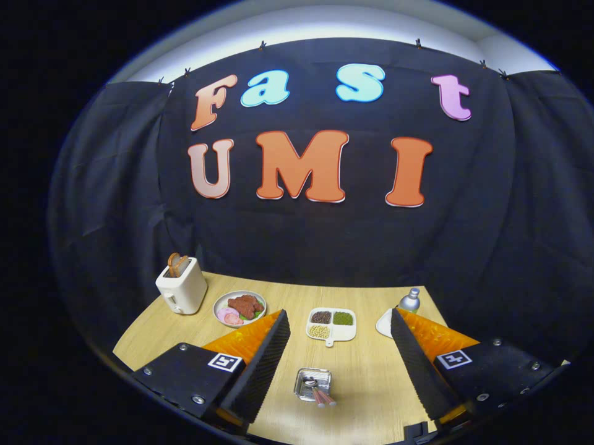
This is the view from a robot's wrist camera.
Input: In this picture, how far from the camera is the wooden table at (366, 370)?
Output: Around 35.5 cm
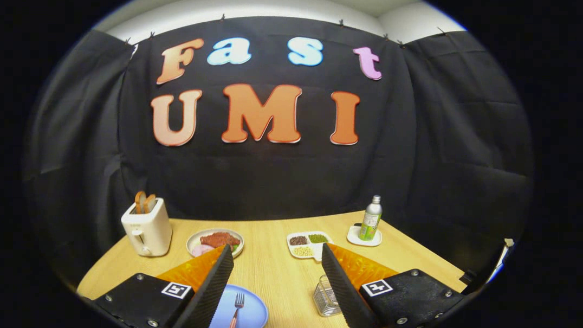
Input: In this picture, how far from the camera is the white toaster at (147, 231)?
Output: Around 33.8 cm
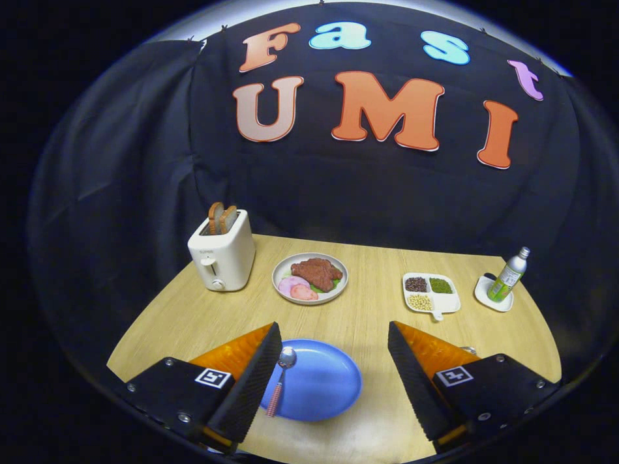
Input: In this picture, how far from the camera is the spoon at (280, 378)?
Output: Around 28.5 cm
